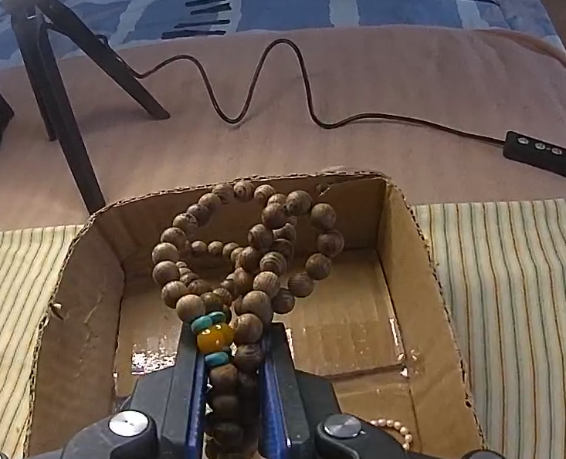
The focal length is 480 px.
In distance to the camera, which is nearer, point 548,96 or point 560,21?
point 548,96

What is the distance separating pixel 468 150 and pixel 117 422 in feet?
1.053

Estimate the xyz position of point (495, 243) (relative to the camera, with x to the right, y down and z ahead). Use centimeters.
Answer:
(13.3, 1.0, 27.7)

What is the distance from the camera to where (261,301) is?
0.358ft

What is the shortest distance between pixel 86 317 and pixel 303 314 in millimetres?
116

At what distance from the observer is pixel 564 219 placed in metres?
0.281

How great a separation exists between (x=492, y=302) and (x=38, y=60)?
1.075ft

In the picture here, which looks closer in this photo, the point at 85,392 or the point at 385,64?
the point at 85,392

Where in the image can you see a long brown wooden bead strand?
(252, 244)

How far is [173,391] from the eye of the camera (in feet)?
0.293

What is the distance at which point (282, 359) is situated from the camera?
104 mm

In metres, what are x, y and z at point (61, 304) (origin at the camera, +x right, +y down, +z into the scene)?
(-0.106, 0.037, 0.211)

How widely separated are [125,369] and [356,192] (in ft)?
0.513

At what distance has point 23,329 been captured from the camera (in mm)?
272

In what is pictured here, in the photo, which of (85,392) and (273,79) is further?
(273,79)

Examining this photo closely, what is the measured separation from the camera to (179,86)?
0.430m

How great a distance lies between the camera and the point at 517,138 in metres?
0.325

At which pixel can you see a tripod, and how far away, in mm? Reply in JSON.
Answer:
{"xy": [51, 77], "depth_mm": 289}

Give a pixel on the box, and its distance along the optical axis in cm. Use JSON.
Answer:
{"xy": [415, 244], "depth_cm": 21.7}

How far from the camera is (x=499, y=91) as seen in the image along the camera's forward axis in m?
0.374

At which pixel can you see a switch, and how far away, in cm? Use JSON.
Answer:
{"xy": [546, 146], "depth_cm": 31.5}
